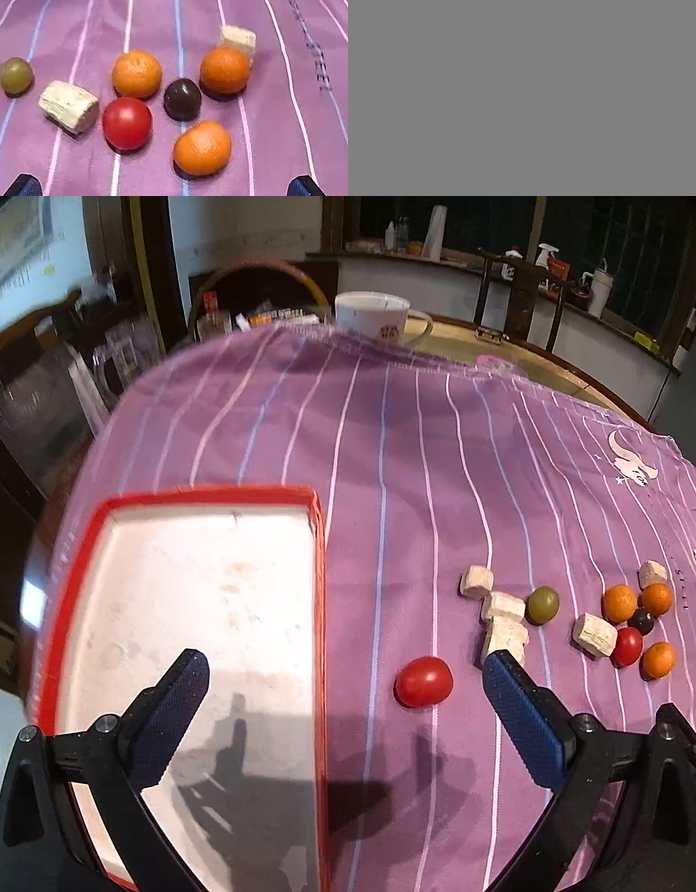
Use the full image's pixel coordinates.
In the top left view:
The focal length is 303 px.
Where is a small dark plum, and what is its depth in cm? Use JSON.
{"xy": [182, 99], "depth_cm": 19.6}
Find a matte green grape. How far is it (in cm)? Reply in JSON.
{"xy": [15, 74], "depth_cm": 19.9}
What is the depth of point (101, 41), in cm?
24.4
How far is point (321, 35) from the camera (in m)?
0.265
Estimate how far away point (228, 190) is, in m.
0.175
